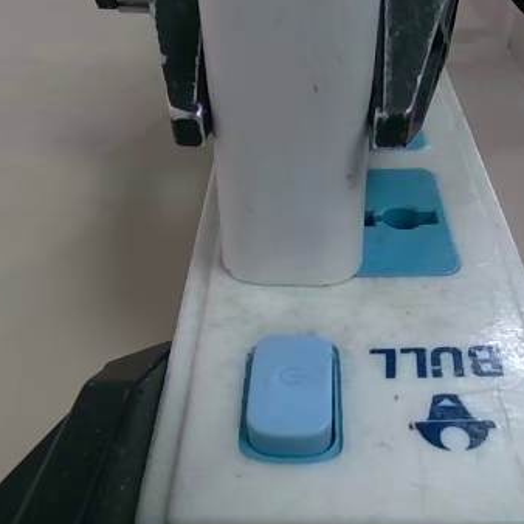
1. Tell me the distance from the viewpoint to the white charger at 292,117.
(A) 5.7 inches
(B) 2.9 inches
B
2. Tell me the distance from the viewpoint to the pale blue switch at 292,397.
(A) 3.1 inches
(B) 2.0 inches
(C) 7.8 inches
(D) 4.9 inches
A
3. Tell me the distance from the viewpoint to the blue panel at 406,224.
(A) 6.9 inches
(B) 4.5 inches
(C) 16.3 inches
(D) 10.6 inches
B
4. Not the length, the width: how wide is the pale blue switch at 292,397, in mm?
12 millimeters.
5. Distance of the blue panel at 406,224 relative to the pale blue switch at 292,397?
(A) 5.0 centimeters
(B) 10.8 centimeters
A
